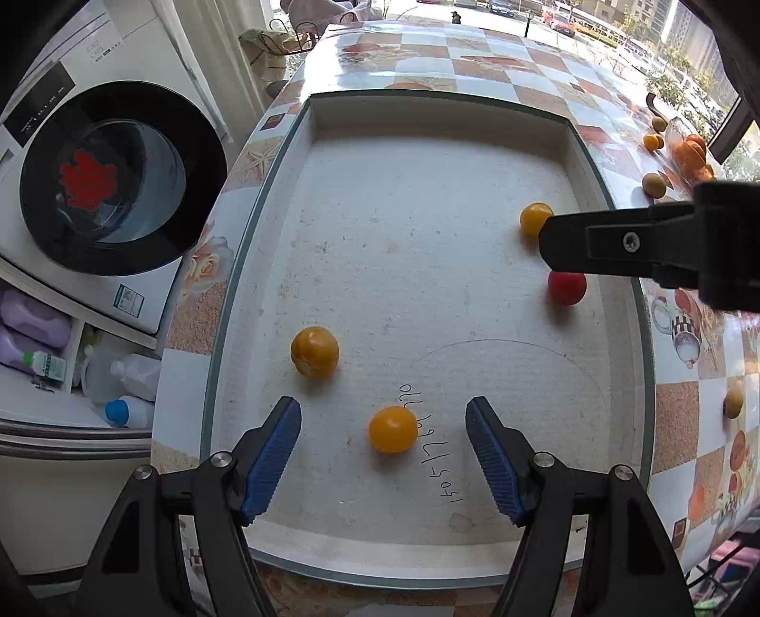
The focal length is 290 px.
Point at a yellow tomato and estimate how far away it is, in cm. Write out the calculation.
Location: (393, 428)
Opposite edges: (367, 429), (418, 429)
Size in pixels = 418 − 367 = 51 px
Real size ≈ 2.2 cm
Distance from the camera = focal length × real size ÷ size in pixels = 290 × 2.2 ÷ 51 = 12.5 cm
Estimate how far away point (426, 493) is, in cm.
12.1
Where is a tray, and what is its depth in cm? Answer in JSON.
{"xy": [442, 112], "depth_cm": 17.9}
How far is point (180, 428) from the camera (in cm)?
13.9
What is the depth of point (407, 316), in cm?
14.6
